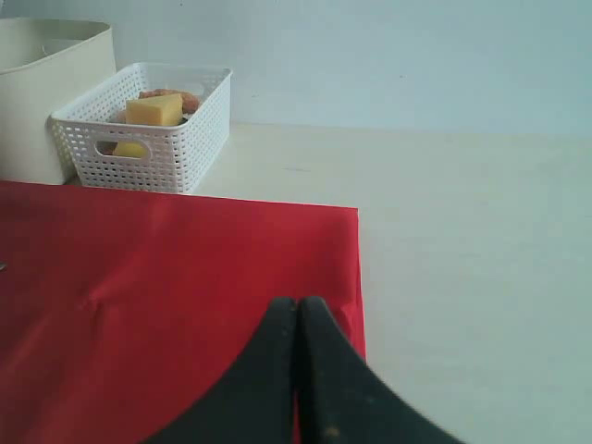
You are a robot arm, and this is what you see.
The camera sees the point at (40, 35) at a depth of 64.7 centimeters.
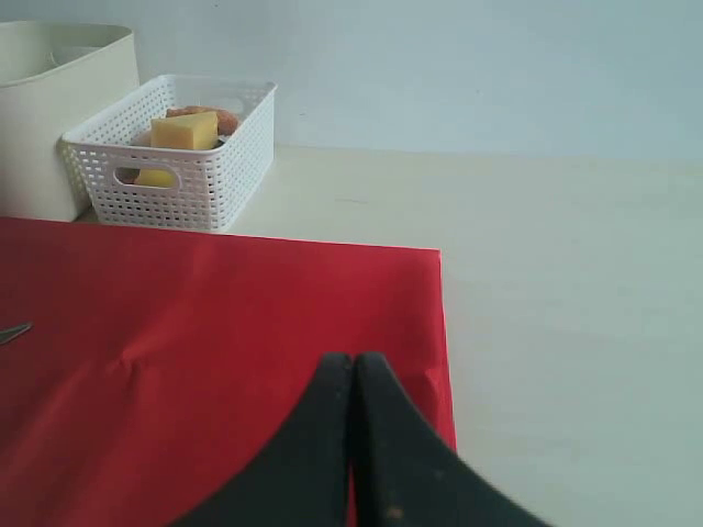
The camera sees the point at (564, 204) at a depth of 56.9 centimeters.
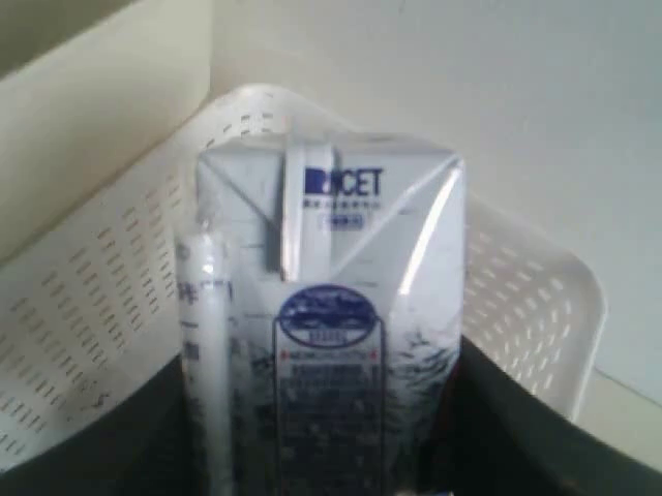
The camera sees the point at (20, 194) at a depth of 12.4 centimeters.
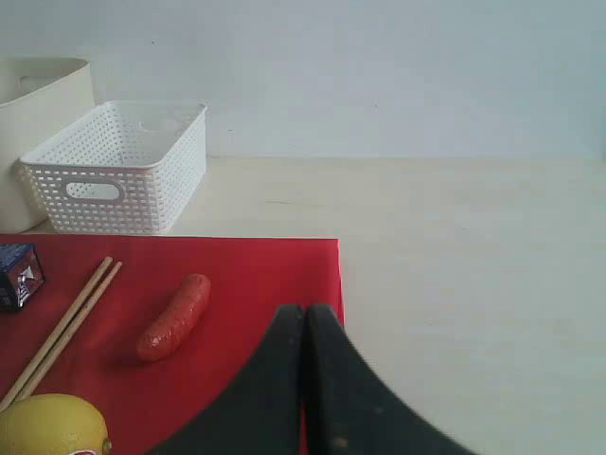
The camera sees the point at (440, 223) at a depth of 53.8 centimeters.
